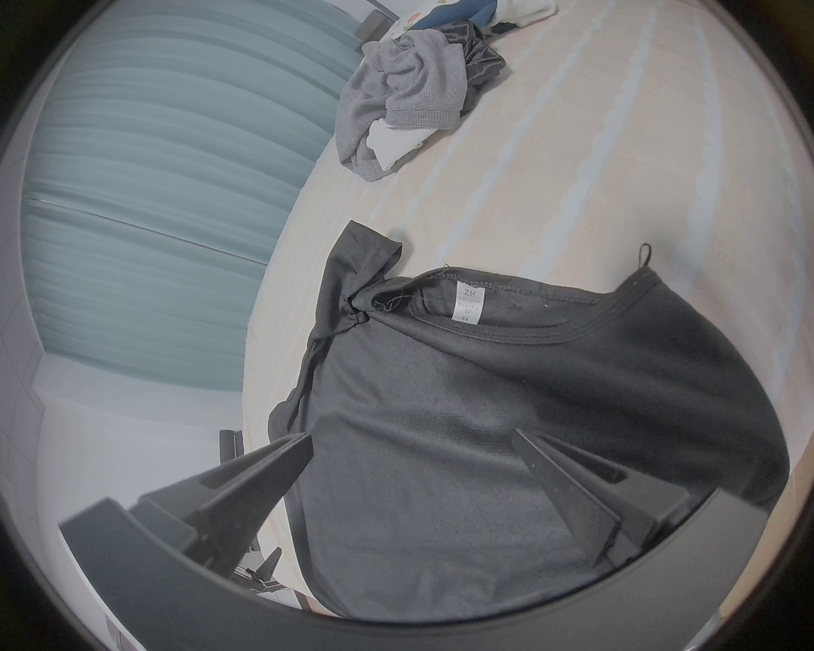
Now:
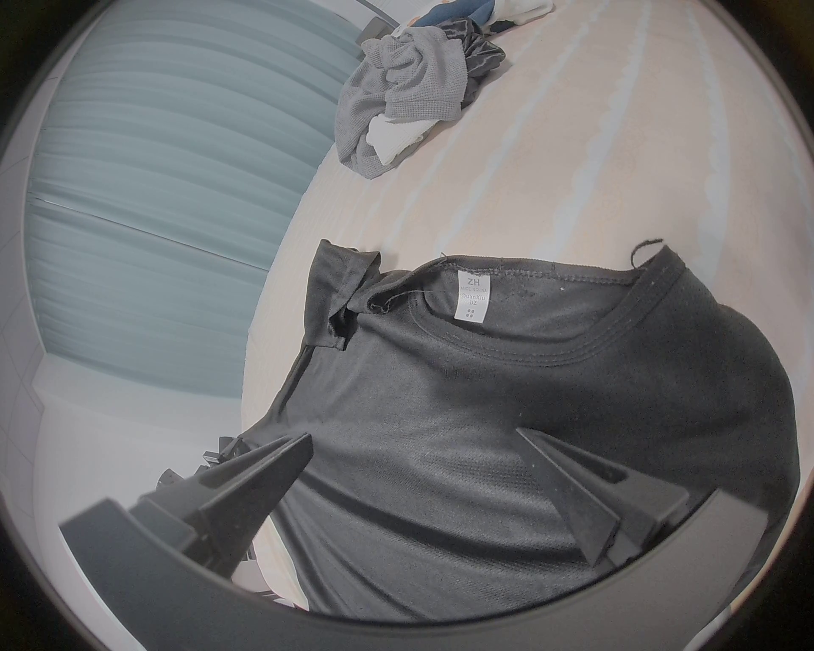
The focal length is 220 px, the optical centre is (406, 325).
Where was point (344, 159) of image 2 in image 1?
[344, 160]
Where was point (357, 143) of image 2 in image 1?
[357, 146]
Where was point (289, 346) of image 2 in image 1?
[294, 343]
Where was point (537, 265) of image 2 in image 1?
[523, 283]
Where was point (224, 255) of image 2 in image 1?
[222, 250]
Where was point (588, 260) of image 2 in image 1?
[569, 280]
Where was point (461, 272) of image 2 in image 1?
[459, 283]
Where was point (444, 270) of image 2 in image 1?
[443, 279]
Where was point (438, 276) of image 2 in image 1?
[437, 283]
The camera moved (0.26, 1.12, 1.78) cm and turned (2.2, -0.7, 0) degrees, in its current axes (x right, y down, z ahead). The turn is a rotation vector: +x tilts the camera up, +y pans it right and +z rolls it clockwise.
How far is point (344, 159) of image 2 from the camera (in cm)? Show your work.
Match in image 1: (344, 160)
Lens distortion: too large to triangulate
Estimated depth ≈ 31.1 cm
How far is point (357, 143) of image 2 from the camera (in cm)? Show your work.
Match in image 1: (357, 146)
Lens distortion: too large to triangulate
Estimated depth ≈ 27.9 cm
